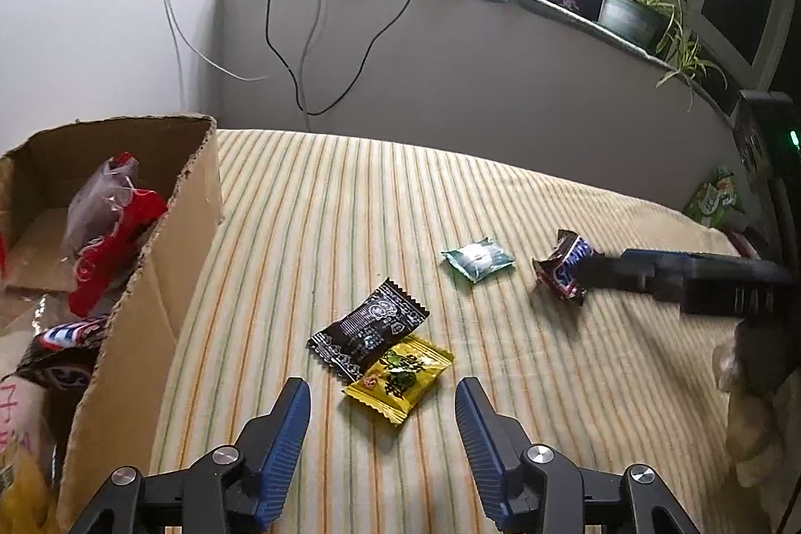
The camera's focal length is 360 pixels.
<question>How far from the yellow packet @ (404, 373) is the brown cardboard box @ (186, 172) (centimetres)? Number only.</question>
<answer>12.1</answer>
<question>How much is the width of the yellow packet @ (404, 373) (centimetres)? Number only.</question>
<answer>2.4</answer>
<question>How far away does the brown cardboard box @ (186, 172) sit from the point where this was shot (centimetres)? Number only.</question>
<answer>12.1</answer>
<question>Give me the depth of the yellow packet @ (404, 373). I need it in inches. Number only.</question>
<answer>5.8</answer>
